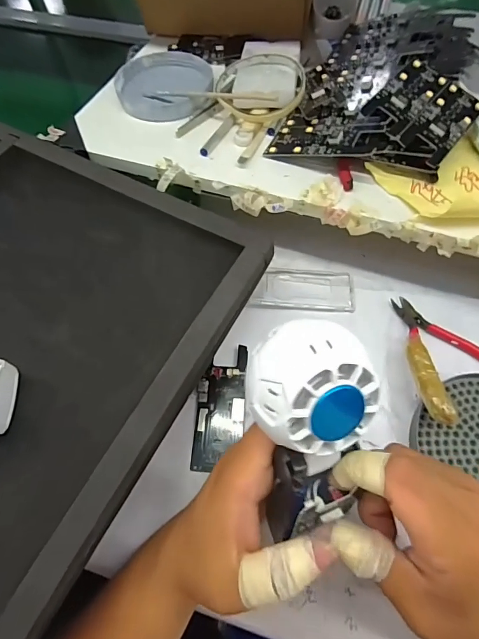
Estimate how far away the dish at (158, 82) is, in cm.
41.6
